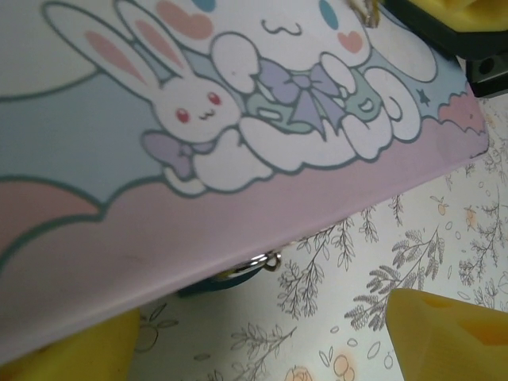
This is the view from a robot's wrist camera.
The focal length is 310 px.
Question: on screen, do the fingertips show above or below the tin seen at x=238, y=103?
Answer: below

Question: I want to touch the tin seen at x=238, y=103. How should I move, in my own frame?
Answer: left by 0.5 cm, then up by 6.1 cm, then back by 0.9 cm

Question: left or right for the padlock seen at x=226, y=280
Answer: left

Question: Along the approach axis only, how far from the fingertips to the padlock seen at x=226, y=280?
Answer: about 2.2 cm

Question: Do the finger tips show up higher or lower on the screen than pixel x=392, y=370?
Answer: higher

